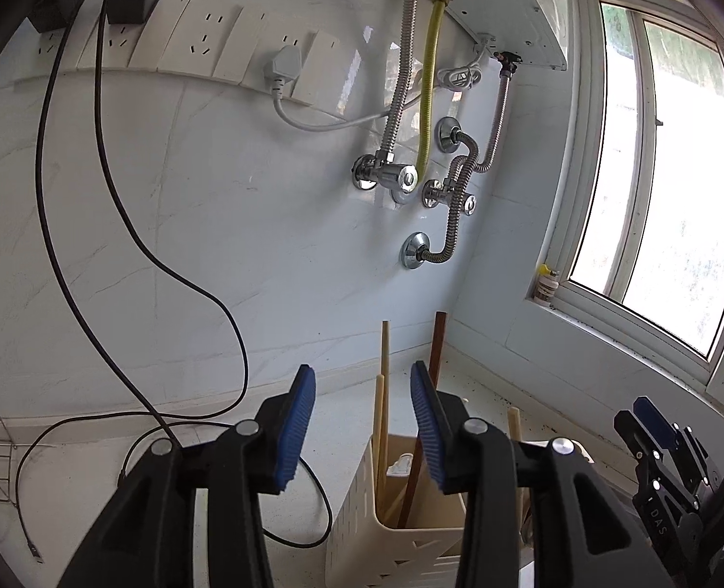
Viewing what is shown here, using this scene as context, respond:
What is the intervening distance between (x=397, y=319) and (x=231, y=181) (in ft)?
1.239

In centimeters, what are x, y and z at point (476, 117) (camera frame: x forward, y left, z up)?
(44.8, -21.1, 33.1)

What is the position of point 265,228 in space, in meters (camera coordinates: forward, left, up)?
(0.304, 0.105, 0.072)

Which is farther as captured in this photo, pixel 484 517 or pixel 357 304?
pixel 357 304

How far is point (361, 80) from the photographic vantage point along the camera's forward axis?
0.287 meters

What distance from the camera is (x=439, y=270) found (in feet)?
1.841

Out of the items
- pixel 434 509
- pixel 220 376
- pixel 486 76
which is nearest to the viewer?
pixel 434 509

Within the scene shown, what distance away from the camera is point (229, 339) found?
0.328 meters

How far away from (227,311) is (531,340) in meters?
0.559

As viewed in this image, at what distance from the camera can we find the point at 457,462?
6.8 cm

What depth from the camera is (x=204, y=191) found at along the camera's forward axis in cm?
24.3

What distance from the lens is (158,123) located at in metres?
0.182

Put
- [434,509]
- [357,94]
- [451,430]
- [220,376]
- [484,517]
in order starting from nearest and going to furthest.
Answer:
[484,517]
[451,430]
[434,509]
[357,94]
[220,376]

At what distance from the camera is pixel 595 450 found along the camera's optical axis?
1.293 feet

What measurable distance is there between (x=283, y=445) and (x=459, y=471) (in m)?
0.050

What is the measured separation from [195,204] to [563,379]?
0.670 metres

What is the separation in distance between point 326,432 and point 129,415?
27.1cm

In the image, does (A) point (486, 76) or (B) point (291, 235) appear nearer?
(B) point (291, 235)

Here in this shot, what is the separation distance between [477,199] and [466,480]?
590 millimetres

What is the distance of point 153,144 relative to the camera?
0.188 m

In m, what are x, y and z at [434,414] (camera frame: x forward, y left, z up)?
(0.086, -0.023, -0.038)

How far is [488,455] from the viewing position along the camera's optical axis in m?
0.063

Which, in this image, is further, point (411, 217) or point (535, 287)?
point (535, 287)
